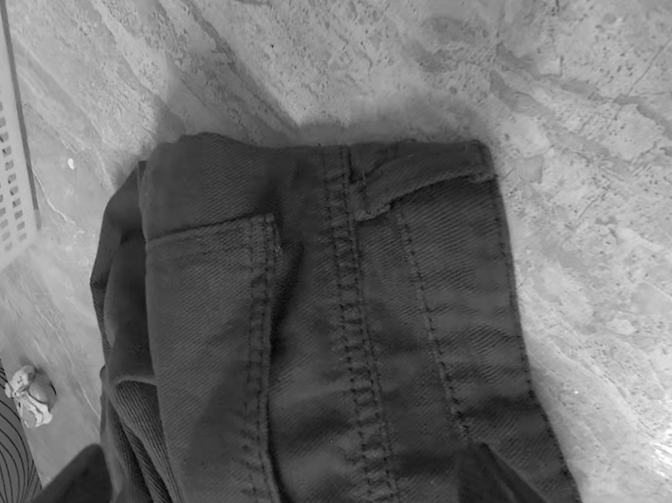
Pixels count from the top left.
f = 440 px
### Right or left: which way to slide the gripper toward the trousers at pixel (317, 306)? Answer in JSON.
{"estimate": "right"}

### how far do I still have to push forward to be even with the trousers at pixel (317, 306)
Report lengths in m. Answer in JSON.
{"estimate_m": 0.068}

